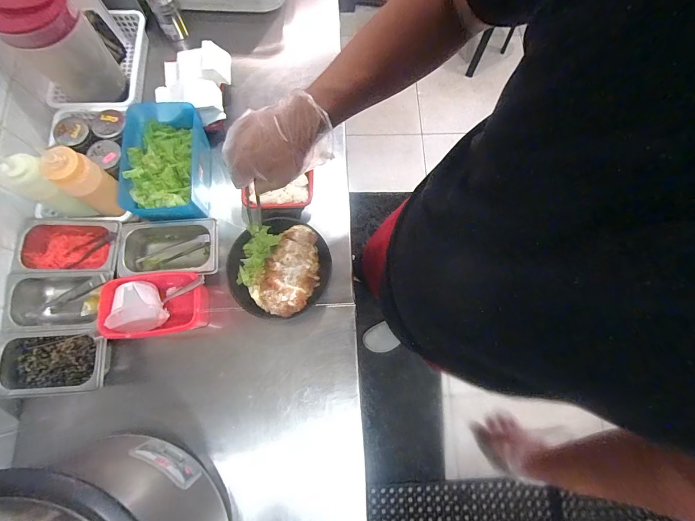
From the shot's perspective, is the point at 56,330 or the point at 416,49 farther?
the point at 56,330

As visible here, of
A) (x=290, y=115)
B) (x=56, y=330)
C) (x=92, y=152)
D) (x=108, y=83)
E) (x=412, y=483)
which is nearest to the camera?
(x=290, y=115)

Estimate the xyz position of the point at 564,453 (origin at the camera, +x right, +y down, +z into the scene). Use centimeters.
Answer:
(32.7, 29.0, 51.0)

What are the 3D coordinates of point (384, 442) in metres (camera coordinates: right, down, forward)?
(0.148, 0.736, 1.368)

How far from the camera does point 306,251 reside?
617 millimetres

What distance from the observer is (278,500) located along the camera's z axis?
57.8cm

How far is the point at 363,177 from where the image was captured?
1.707 metres

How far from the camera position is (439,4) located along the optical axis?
0.379m

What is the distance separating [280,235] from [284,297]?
115 mm

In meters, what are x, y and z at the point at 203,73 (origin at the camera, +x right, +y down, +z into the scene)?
(-0.293, -0.382, 0.690)

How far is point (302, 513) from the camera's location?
1.889ft

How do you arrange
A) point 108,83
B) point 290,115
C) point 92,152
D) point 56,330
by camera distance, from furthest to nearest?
1. point 108,83
2. point 92,152
3. point 56,330
4. point 290,115

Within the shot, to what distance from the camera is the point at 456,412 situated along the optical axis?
1.466m

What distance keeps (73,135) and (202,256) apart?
1.129ft

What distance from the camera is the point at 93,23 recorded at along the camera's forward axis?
699 millimetres

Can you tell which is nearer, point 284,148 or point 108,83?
point 284,148

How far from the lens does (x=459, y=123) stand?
1725 millimetres

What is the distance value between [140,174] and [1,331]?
344 millimetres

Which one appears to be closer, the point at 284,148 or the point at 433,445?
the point at 284,148

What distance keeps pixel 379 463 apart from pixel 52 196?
1.343 m

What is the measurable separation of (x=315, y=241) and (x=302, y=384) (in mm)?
263

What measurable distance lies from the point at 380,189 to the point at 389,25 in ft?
4.367

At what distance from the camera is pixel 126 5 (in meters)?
0.819
